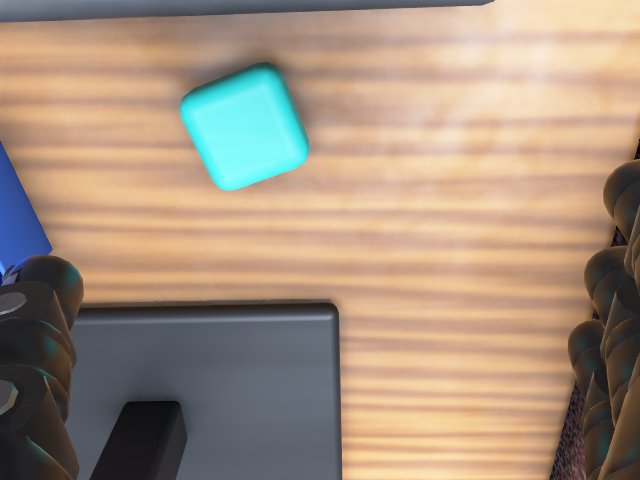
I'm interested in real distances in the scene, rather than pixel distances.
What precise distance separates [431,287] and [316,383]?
101 mm

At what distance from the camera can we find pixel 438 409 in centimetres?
37.4

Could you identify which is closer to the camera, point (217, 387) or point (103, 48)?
point (103, 48)

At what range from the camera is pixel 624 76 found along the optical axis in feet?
0.863

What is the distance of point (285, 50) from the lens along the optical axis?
259 millimetres

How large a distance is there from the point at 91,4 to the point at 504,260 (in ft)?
0.859

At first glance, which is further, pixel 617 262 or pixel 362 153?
pixel 362 153

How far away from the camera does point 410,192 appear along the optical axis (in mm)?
295

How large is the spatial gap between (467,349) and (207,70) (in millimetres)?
242

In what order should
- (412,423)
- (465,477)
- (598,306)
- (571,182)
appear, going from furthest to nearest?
(465,477), (412,423), (571,182), (598,306)

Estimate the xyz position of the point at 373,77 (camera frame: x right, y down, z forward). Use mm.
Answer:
(28, -84, 265)

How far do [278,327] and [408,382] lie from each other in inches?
4.25

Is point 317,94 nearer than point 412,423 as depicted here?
Yes

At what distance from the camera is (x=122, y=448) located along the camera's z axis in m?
0.315

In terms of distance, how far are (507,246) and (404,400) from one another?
13.8 cm

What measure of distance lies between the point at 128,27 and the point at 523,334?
300 millimetres

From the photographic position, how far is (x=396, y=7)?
0.777 ft

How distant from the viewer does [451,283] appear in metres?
0.323

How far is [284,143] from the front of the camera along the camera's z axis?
25.3 cm

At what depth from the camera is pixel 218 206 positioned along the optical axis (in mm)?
300

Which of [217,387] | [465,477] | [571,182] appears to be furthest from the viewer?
[465,477]

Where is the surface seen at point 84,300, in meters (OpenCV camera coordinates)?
(-0.154, 0.040, 0.333)

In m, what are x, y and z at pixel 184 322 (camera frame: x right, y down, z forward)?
(-0.086, 0.052, 0.322)
